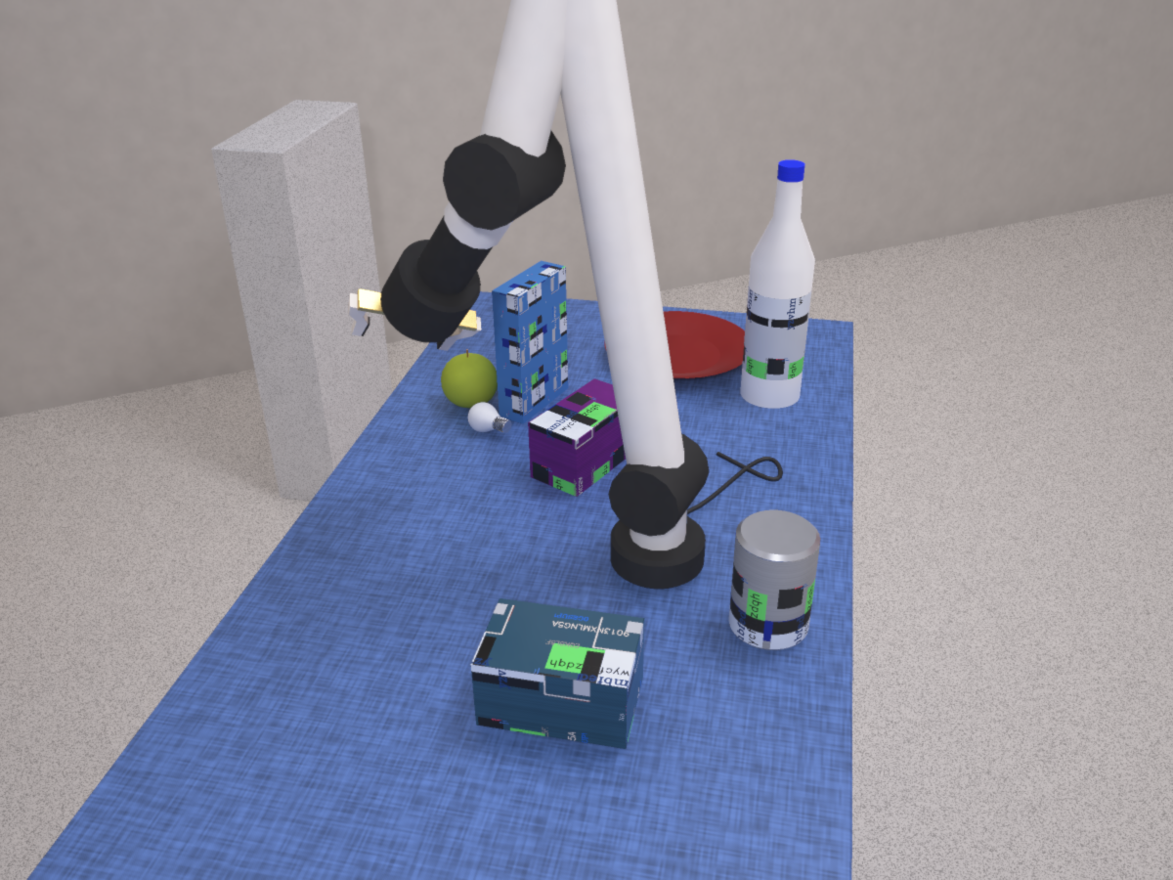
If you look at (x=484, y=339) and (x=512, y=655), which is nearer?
(x=512, y=655)

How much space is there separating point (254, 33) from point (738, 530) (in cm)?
256.4

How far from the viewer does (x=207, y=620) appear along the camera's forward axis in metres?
2.396

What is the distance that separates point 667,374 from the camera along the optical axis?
0.959m

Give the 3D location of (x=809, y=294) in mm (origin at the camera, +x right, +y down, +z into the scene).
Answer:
(269, -175, 1276)

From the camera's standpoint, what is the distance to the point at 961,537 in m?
2.632

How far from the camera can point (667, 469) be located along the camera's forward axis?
38.93 inches

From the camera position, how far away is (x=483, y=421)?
1272 millimetres

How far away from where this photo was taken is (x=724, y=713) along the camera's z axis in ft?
2.961

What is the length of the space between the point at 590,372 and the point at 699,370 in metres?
0.145

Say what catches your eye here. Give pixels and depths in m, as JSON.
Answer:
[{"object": "can", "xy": [773, 579], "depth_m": 0.919}, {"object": "bulb", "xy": [487, 418], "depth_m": 1.271}]

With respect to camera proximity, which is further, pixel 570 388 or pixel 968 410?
pixel 968 410

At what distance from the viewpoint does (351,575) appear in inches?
41.88

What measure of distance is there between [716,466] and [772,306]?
0.208 m

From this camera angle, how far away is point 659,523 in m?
1.000

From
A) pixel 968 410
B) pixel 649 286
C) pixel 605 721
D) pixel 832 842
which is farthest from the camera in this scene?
pixel 968 410

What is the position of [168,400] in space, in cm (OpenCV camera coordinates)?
(-128.2, -12.1, 325.2)

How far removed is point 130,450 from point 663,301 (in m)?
1.852
